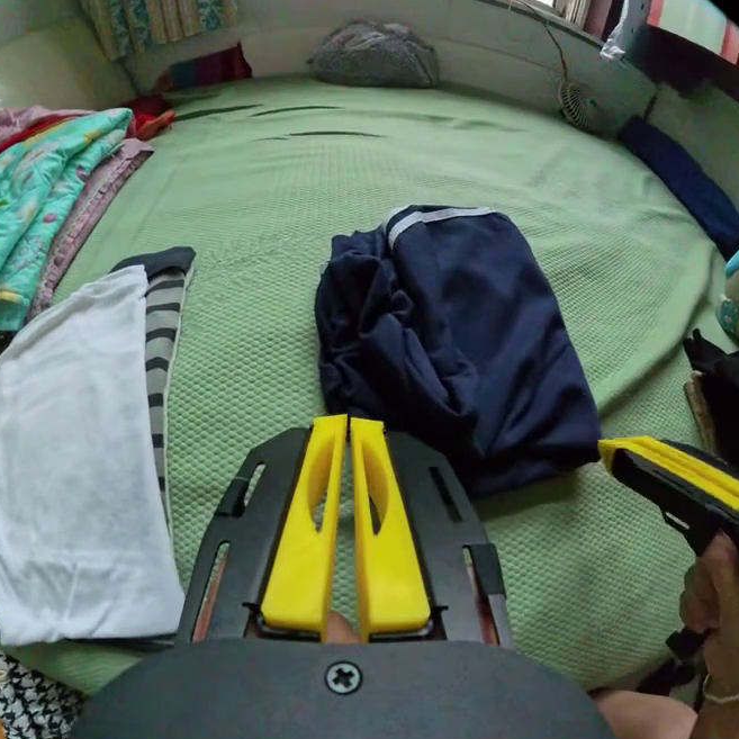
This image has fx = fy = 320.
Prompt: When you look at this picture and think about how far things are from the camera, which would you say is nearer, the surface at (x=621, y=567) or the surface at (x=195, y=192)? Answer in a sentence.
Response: Comparing the surface at (x=621, y=567) with the surface at (x=195, y=192), the nearer to the camera is the surface at (x=621, y=567).

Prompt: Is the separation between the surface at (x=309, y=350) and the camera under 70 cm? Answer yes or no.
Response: yes

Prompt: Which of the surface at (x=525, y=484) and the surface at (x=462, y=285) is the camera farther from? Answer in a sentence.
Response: Between the surface at (x=525, y=484) and the surface at (x=462, y=285), the object deeper in the scene is the surface at (x=462, y=285).

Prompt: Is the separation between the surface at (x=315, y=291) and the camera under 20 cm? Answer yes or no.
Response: no

